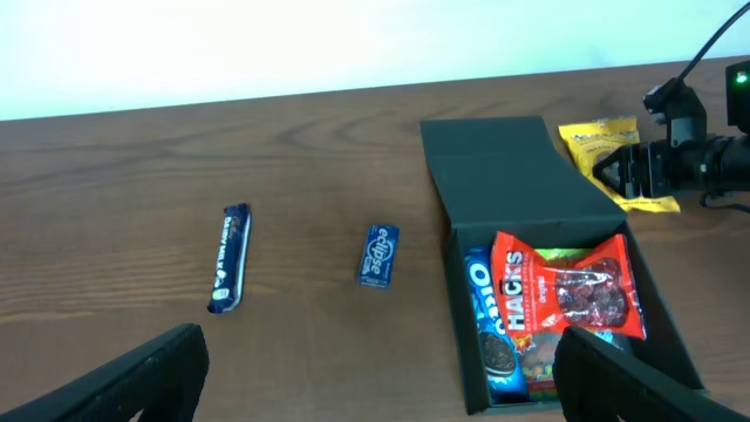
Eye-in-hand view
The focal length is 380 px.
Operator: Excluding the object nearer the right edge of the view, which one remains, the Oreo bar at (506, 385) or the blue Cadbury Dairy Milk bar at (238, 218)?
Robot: The blue Cadbury Dairy Milk bar.
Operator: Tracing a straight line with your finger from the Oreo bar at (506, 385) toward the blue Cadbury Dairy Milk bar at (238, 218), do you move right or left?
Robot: Left.
